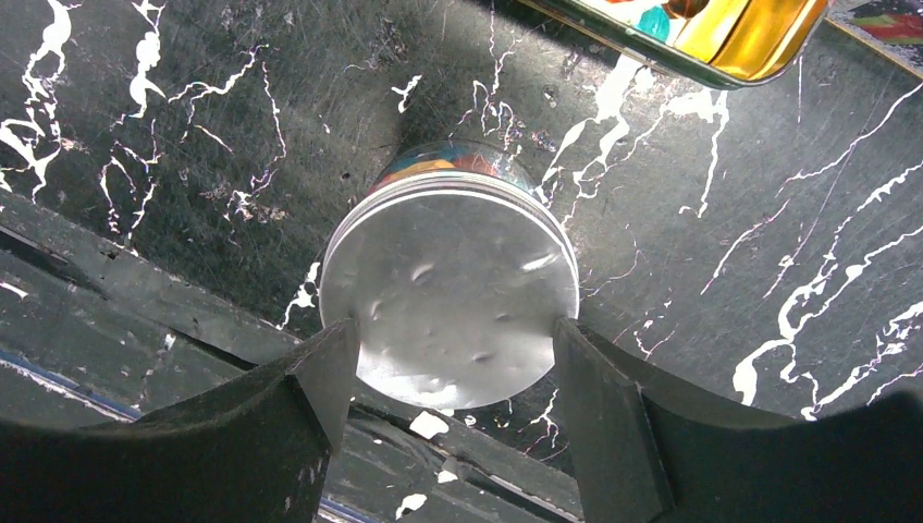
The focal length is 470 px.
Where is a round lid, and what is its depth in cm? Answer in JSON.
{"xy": [450, 266], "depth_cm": 14.2}
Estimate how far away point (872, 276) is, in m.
0.214
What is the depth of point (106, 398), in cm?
25.9
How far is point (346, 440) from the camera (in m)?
0.270
